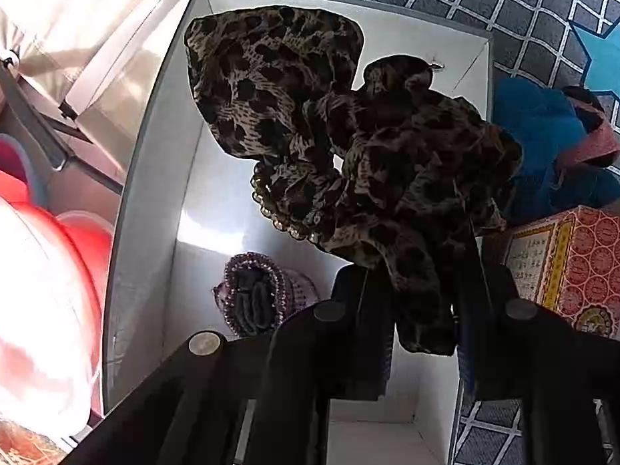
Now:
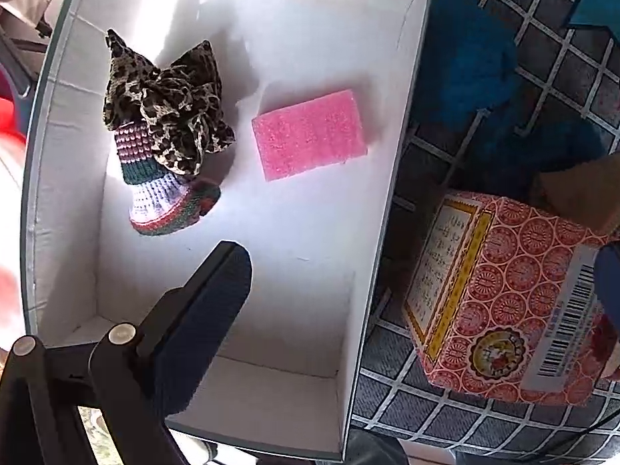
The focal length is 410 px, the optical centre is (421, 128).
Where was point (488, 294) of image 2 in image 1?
[580, 279]
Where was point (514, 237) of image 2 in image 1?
[592, 233]
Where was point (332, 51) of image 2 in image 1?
hidden
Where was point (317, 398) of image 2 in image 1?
[403, 437]
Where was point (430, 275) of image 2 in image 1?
[517, 291]
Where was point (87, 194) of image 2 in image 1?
[162, 256]
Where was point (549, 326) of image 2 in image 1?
out of view
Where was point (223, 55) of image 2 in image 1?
hidden
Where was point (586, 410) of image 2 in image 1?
out of view
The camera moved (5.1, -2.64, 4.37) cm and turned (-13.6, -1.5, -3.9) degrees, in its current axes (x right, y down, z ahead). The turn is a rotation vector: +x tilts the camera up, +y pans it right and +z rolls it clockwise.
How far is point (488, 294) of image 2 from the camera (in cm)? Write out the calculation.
In image 1: (580, 279)
Lens distortion: too large to triangulate
Estimated depth ≈ 13.7 cm
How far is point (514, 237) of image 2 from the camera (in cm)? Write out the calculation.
In image 1: (592, 233)
Lens distortion: too large to triangulate
Estimated depth ≈ 14.1 cm
